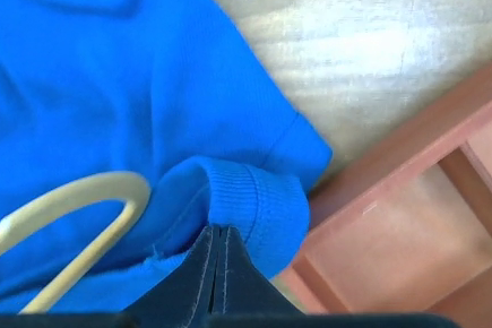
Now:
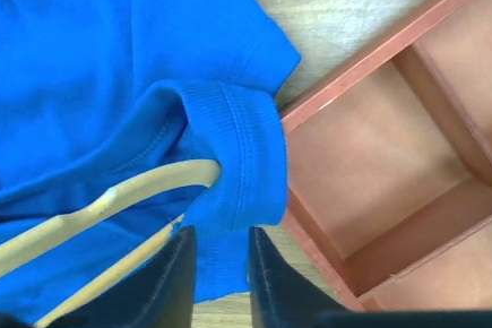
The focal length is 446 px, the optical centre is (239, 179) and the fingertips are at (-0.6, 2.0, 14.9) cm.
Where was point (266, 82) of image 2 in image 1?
[293, 166]
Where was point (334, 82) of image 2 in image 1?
[377, 185]
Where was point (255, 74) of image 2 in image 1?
[281, 158]
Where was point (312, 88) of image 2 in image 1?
[345, 178]
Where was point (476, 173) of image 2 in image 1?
out of view
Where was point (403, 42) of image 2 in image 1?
[448, 145]
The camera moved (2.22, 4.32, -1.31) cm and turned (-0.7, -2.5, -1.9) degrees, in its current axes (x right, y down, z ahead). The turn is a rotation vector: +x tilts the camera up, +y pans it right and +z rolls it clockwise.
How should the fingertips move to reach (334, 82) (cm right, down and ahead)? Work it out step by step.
In image 1: (377, 185)
Lens distortion: small
With the camera's turn undone = (377, 185) rotated by (0.7, 2.5, 1.9) degrees = (398, 185)
Shift in y = 185 - 82 = 103 px
Pixels from centre = 185 - 179 = 6 px
Depth = (focal length * move down - pixels from centre * move ahead) / shift = (446 * 4.32 - 6 * (-1.31)) / 103 = (1926.72 - (-7.86)) / 103 = 1934.58 / 103 = 18.8 cm
Right of the camera = (x - centre x) * depth / focal length = (334 - 239) * 18.8 / 446 = 4.0 cm
Down from the camera = (y - centre y) * depth / focal length = (82 - 179) * 18.8 / 446 = -4.1 cm
From the fingertips = (right, down, depth) - fingertips = (4.0, -4.1, 18.8) - (-0.6, 2.0, 14.9) = (4.6, -6.1, 3.9) cm
Between the fingers? no
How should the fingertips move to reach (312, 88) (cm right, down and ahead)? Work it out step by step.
In image 1: (345, 178)
Lens distortion: small
With the camera's turn undone = (345, 178) rotated by (0.7, 2.5, 1.9) degrees = (366, 176)
Shift in y = 176 - 88 = 88 px
Pixels from centre = 176 - 179 = -3 px
Depth = (focal length * move down - pixels from centre * move ahead) / shift = (446 * 4.32 - (-3) * (-1.31)) / 88 = (1926.72 - 3.93) / 88 = 1922.79 / 88 = 21.8 cm
Right of the camera = (x - centre x) * depth / focal length = (312 - 239) * 21.8 / 446 = 3.6 cm
Down from the camera = (y - centre y) * depth / focal length = (88 - 179) * 21.8 / 446 = -4.4 cm
From the fingertips = (right, down, depth) - fingertips = (3.6, -4.4, 21.8) - (-0.6, 2.0, 14.9) = (4.2, -6.4, 6.9) cm
Between the fingers? no
